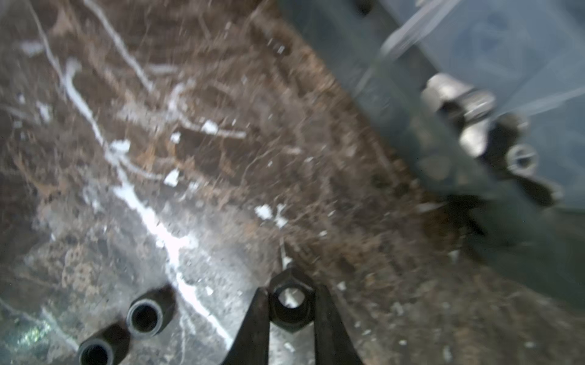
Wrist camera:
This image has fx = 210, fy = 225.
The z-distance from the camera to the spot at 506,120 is 0.125 m.
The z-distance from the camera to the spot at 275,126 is 0.139 m.
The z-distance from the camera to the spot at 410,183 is 0.140 m.
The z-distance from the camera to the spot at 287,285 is 0.096 m.
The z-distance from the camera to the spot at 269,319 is 0.086 m.
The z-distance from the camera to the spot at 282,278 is 0.097 m.
